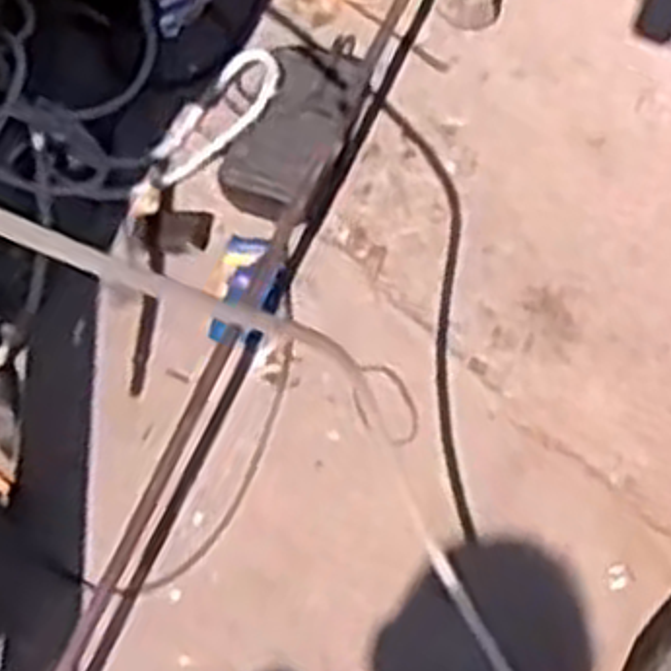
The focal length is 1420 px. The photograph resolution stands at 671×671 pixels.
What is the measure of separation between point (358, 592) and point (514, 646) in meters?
0.144

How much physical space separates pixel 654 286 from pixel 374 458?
1.003 ft

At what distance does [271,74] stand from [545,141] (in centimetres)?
28.1

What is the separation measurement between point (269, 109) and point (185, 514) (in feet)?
1.276

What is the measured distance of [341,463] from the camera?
130.0 centimetres

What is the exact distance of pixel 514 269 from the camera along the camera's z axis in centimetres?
135.3

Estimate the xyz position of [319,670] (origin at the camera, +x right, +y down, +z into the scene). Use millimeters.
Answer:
(-12, 278, 1243)

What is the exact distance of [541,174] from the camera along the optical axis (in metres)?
1.381

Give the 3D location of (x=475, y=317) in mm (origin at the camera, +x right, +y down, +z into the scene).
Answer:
(132, -17, 1340)

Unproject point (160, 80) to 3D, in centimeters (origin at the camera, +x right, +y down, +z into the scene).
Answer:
(-18.5, -26.8, 148.5)

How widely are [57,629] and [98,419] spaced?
0.624 ft

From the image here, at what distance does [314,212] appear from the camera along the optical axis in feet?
4.466

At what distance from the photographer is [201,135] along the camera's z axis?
56.14 inches

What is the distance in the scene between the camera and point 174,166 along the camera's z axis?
1407 millimetres

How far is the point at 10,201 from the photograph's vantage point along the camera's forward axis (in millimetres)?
1362

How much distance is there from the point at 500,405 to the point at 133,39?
0.554m

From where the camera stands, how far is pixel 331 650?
1.247 meters

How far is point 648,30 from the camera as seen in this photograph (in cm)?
142.9
